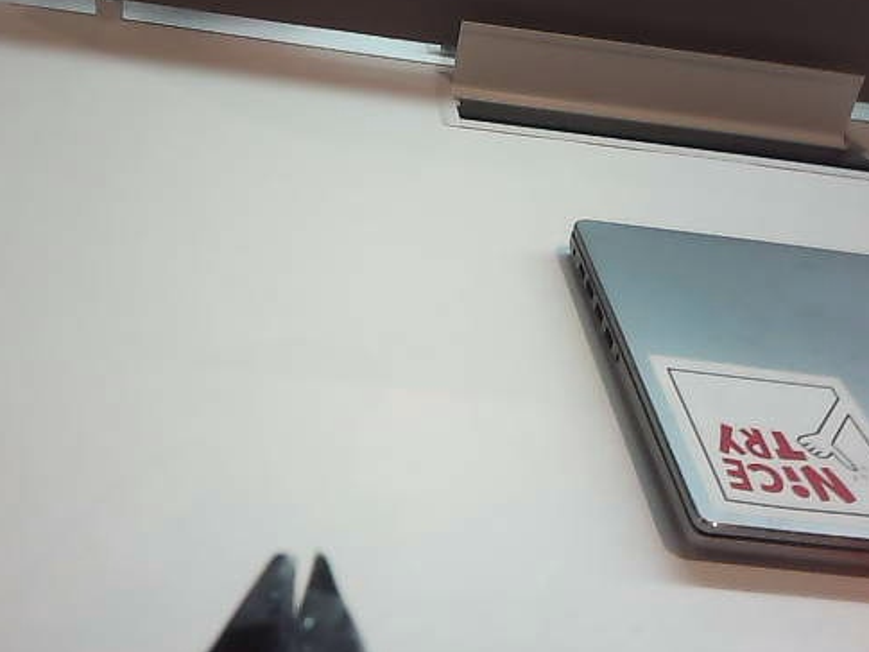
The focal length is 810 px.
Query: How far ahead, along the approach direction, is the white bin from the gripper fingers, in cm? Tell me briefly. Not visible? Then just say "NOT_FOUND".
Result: NOT_FOUND
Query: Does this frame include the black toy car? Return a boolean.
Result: False
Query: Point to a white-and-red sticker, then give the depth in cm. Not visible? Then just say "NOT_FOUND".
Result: 785,457, 33.0 cm
